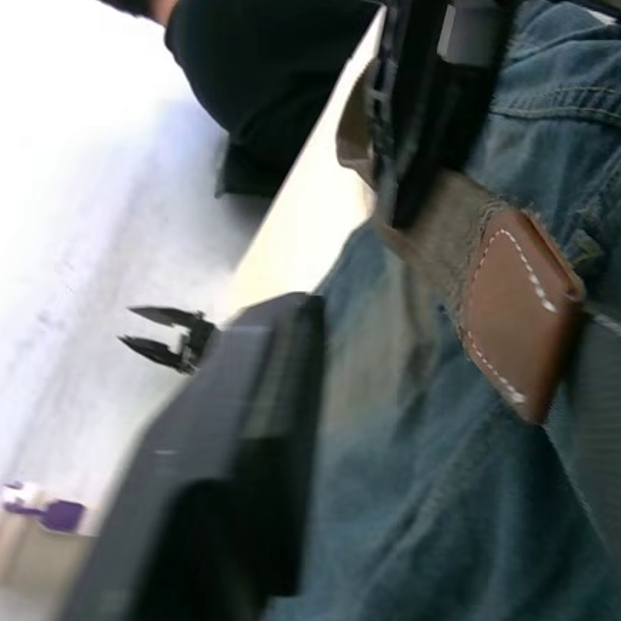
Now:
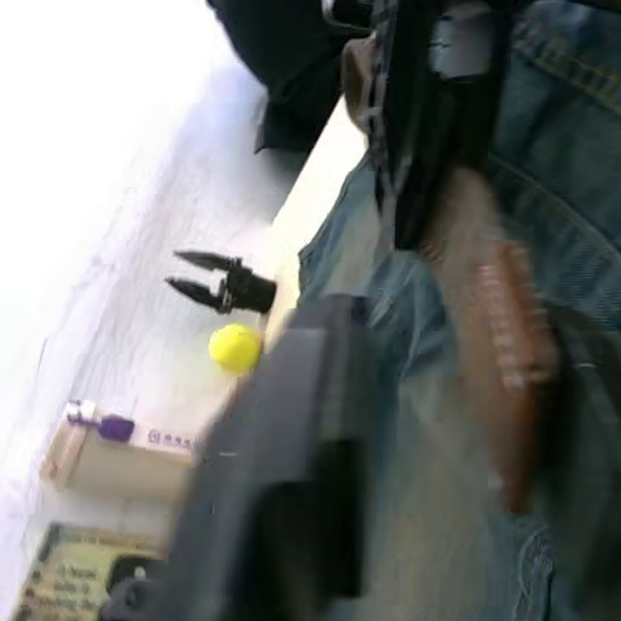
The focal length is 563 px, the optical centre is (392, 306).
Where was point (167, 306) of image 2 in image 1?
[121, 367]
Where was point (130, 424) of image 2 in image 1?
[80, 508]
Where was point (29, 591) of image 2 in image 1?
out of view
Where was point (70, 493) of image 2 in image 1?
[7, 593]
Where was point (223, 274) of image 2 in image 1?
[183, 330]
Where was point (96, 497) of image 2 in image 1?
[38, 596]
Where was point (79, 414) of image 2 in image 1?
[18, 501]
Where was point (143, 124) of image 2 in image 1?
[94, 169]
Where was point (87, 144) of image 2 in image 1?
[32, 191]
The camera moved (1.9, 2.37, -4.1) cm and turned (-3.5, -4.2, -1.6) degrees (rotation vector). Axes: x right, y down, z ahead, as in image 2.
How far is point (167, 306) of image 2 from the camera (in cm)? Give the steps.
In image 1: (121, 367)
Lens distortion: small
Corrected for the turn = (121, 367) rotated by (3.5, 4.2, 1.6) degrees = (170, 324)
Disparity in y = 324 − 306 = 18 px
Pixels from centre = 324 − 306 = 18 px
Depth = (focal length × move down − pixels from centre × move ahead) / disparity = (563 × 2.37 − 18 × (-4.1)) / 18 = (1334.31 − (-73.8)) / 18 = 1408.11 / 18 = 78.2 cm
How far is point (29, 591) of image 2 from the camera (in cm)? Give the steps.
In image 1: out of view, so can't triangulate
Estimated depth ≈ 49.8 cm
